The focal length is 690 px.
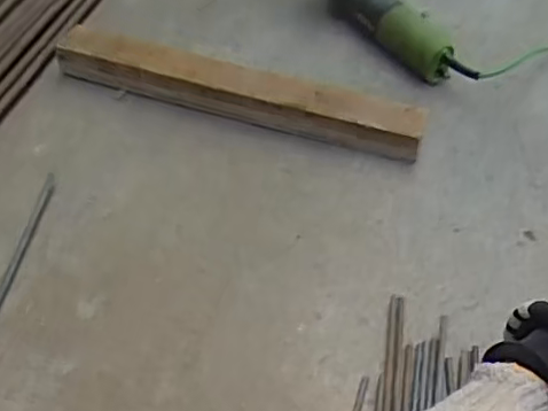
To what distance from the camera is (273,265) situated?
721mm

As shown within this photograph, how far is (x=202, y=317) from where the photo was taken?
2.238 ft

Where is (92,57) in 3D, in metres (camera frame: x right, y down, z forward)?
(-0.220, -0.178, 0.864)

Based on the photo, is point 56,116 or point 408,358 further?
point 56,116

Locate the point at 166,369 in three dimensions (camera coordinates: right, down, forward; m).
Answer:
(-0.101, 0.155, 0.657)

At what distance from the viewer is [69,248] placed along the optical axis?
740 millimetres

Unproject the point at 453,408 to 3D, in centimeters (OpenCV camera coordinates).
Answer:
(8.9, 10.0, 33.3)

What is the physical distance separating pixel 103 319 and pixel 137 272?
0.189 ft

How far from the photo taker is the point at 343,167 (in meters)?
0.786

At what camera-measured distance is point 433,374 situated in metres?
0.644

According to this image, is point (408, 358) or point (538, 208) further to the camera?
point (538, 208)

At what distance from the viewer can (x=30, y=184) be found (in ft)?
2.544

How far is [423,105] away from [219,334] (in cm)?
37.1

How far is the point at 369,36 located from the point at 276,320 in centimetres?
39.3

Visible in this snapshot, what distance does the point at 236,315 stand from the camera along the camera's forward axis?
2.251 ft

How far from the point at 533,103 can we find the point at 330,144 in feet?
0.915

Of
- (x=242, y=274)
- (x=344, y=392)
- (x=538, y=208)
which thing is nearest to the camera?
(x=344, y=392)

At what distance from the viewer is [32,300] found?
0.696 meters

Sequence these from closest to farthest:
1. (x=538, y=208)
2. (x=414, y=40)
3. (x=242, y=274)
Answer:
(x=242, y=274)
(x=538, y=208)
(x=414, y=40)

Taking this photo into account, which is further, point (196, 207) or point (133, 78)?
point (133, 78)

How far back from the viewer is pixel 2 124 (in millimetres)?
831

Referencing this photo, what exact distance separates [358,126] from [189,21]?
0.364 meters

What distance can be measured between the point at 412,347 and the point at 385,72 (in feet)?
1.179
